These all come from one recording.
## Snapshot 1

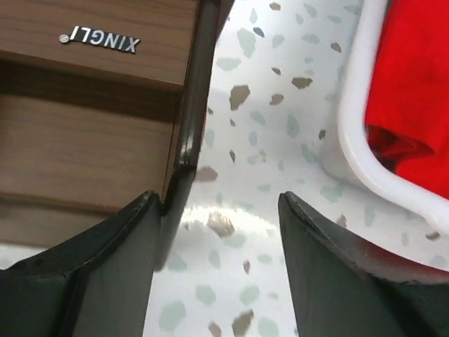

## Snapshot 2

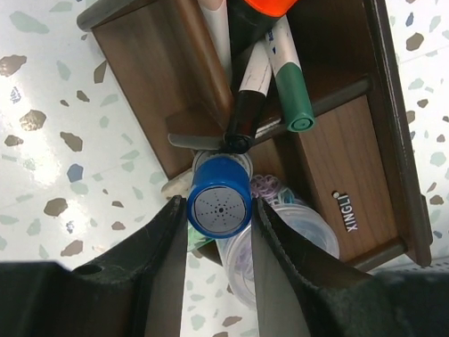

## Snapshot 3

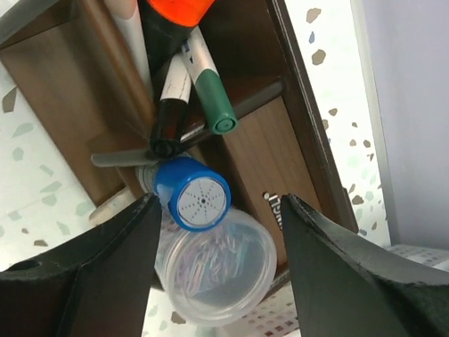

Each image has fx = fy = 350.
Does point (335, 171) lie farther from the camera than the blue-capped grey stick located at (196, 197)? Yes.
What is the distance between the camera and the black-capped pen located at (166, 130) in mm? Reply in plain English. Around 139 millimeters.
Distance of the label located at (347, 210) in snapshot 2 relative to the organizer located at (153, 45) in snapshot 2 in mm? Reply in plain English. Approximately 150 millimeters.
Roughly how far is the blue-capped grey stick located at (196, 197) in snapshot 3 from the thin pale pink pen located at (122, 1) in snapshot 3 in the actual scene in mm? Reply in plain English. About 81 millimeters apart.
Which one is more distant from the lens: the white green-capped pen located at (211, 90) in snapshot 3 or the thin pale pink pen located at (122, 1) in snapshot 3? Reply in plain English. It would be the white green-capped pen.
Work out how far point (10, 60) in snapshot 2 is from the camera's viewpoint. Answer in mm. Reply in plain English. Somewhere near 236 millimeters.
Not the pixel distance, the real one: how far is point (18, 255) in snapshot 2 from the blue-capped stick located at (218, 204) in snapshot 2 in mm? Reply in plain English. The distance is about 227 millimeters.
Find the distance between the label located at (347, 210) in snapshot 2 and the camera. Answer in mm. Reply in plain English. Looks like 189 millimeters.
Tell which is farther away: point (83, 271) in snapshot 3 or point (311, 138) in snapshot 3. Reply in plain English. Point (311, 138) in snapshot 3.
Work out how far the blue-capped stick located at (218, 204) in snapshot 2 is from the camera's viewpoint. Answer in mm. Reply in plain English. Somewhere near 143 millimeters.
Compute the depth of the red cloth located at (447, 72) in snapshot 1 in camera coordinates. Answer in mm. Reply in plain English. 190 millimeters, roughly.
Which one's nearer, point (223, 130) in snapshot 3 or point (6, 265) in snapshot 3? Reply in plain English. Point (223, 130) in snapshot 3.
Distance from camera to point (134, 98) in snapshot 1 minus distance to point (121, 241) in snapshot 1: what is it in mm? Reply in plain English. About 76 millimeters further away.
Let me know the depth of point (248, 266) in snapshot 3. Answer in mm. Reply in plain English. Close to 186 millimeters.
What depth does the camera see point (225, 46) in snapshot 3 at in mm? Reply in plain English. Maybe 186 millimeters.
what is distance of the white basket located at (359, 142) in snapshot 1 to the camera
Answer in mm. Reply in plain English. Roughly 177 millimeters from the viewpoint.
